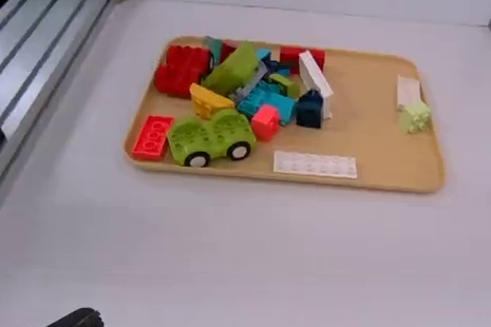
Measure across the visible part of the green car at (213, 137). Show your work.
Real size ≈ 9.6 cm
Edges: (168, 147), (251, 130)
Size in pixels = √((251 − 168)² + (147 − 130)²) = 85 px
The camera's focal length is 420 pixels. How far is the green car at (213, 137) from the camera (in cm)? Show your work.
Depth = focal length × real size ÷ size in pixels = 420 × 9.6 ÷ 85 = 47.4 cm
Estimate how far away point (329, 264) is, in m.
0.412
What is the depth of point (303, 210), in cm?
45.1
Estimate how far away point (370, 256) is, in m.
0.422
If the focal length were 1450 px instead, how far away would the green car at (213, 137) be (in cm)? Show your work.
Depth = focal length × real size ÷ size in pixels = 1450 × 9.6 ÷ 85 = 163.8 cm
